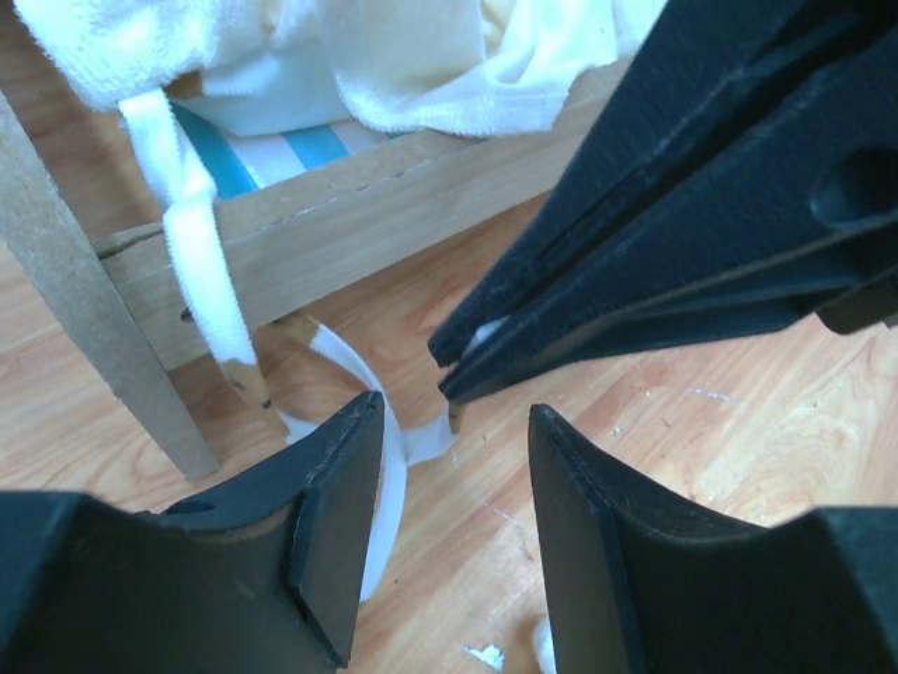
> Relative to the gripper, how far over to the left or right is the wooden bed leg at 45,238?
79 millimetres left to line up with the wooden bed leg at 45,238.
